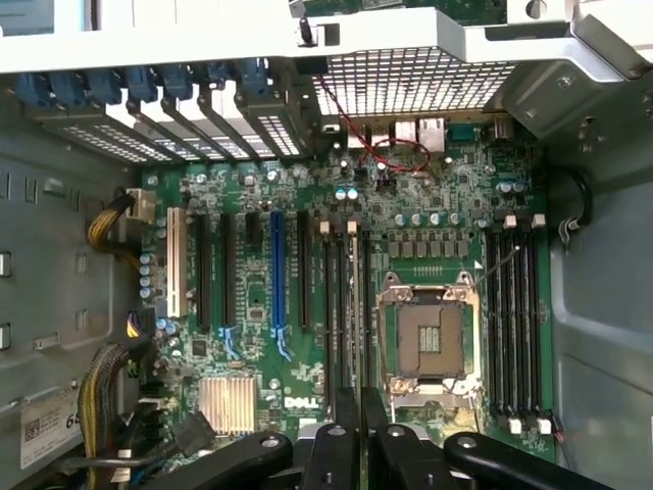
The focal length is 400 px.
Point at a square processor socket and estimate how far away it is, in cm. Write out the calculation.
Position in the image: (430, 329)
Edges: (429, 306), (431, 378)
Size in the image = sqrt((431 - 429)**2 + (378 - 306)**2) = 72 px
True size ~ 5.5 cm
Depth = focal length * true size / size in the image = 400 * 5.5 / 72 = 30.6 cm
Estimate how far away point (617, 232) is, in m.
0.228
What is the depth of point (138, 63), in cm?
17.6
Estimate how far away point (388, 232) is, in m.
0.315
